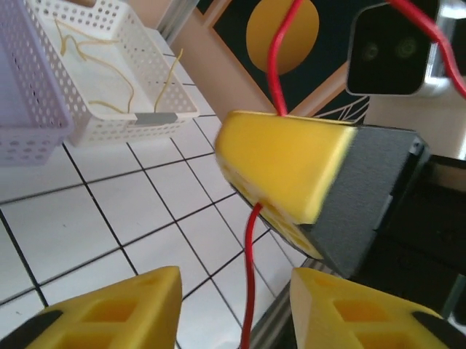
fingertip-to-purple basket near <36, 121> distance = 390 mm
